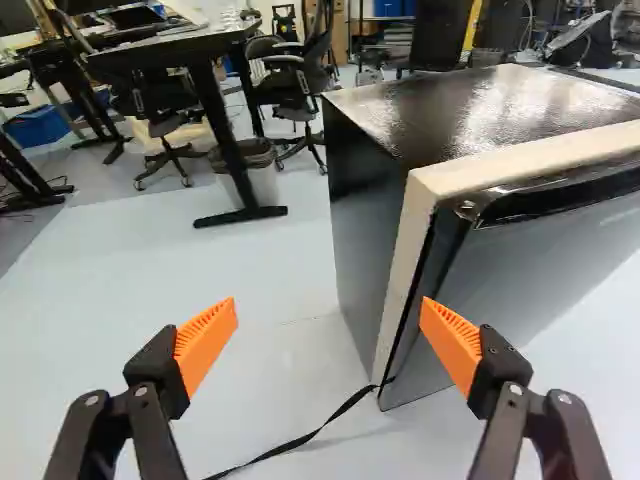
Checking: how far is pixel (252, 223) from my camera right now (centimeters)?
That's 136.8 centimeters.

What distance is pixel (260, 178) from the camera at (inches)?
Approximately 51.0 inches.

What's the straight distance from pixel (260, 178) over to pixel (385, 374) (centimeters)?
It's about 112.0 centimeters.

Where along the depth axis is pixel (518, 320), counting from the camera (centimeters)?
Close to 45.0 centimeters.

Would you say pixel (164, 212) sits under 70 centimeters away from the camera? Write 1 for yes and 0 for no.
0

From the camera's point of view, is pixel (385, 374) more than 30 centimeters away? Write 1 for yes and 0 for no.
1

